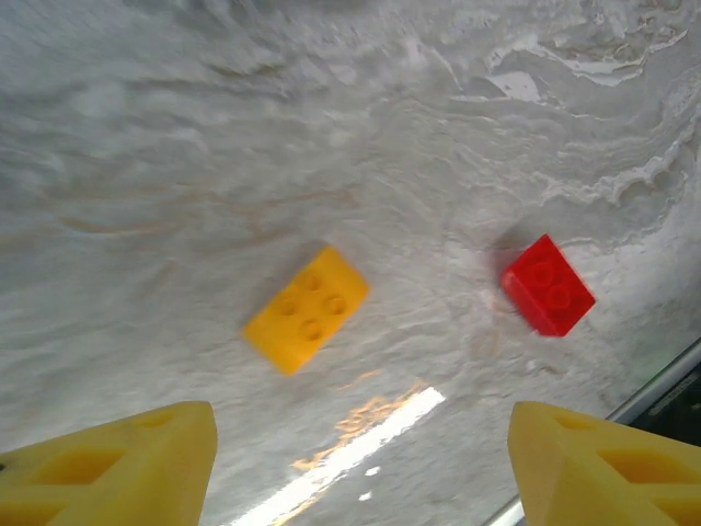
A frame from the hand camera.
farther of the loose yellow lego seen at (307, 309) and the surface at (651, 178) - The surface at (651, 178)
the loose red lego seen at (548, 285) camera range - 22.8cm
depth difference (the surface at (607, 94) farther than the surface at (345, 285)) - 7.5cm
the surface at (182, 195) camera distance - 21.1cm
